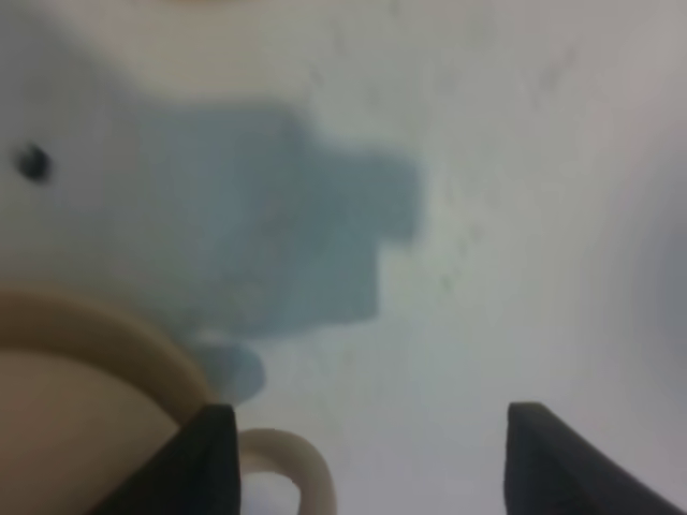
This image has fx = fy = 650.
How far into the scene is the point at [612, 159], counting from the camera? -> Approximately 18.4 centimeters.
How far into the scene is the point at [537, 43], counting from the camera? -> Approximately 17.4 centimeters.
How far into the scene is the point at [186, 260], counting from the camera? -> Approximately 17.3 centimeters.
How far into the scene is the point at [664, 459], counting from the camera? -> Approximately 21.1 centimeters.
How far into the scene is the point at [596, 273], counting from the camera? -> Approximately 18.7 centimeters.
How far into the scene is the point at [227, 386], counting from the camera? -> Approximately 18.4 centimeters.
